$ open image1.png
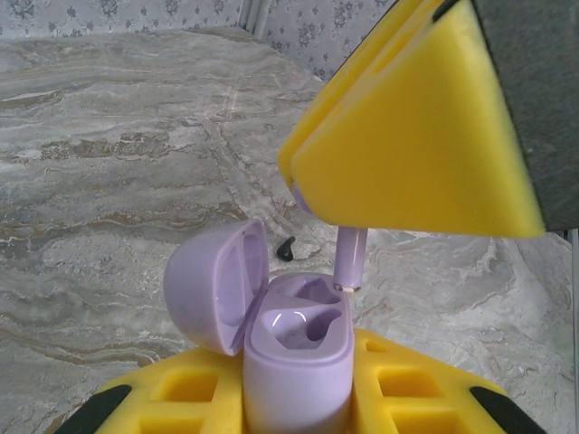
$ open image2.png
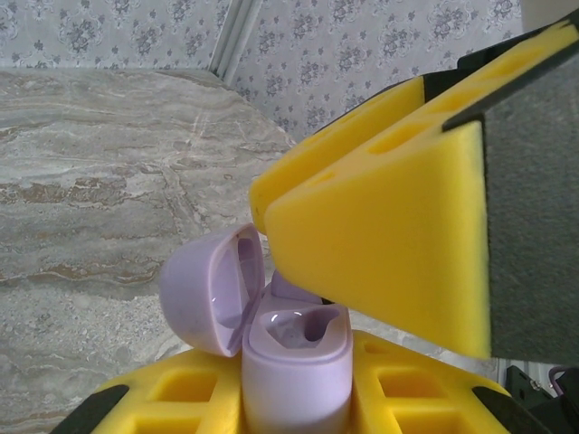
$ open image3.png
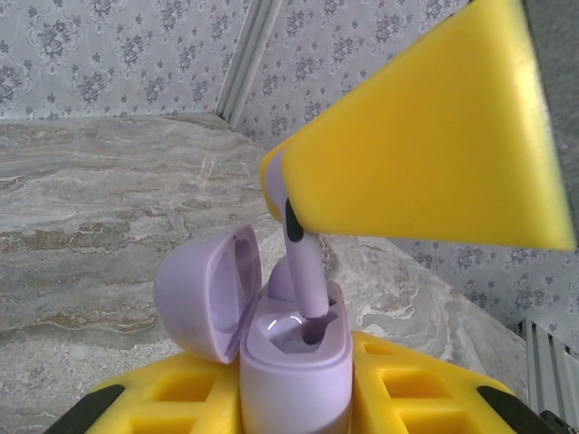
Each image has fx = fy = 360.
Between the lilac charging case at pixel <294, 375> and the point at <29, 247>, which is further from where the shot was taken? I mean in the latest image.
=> The point at <29, 247>
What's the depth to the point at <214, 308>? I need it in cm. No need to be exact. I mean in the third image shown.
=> 6 centimetres
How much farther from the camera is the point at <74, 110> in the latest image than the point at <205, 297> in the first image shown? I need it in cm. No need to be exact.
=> 48 centimetres
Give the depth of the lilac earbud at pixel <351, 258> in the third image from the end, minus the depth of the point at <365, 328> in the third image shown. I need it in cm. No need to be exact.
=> -34 centimetres
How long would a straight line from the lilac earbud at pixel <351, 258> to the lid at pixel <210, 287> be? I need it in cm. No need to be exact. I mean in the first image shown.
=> 3 centimetres
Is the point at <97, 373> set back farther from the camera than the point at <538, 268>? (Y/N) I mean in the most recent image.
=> N
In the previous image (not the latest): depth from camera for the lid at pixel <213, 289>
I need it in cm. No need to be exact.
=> 6 centimetres
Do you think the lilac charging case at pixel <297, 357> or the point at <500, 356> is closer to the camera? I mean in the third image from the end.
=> The lilac charging case at pixel <297, 357>
